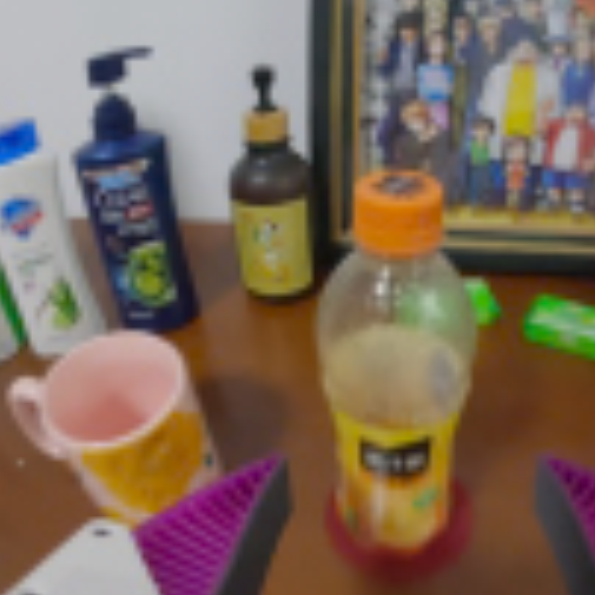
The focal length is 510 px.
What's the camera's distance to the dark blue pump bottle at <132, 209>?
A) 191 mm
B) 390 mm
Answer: B
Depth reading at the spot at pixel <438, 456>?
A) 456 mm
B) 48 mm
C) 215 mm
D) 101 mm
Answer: C
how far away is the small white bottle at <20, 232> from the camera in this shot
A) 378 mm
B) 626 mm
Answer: A
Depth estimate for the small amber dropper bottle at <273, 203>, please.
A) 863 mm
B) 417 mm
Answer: B
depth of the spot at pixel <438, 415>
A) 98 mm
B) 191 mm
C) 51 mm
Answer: B
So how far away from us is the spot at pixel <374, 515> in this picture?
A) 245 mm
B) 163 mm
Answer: A
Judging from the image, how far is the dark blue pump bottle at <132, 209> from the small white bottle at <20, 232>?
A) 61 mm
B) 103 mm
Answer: B
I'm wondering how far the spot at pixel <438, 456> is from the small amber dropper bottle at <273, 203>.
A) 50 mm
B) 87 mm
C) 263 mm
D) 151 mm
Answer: C
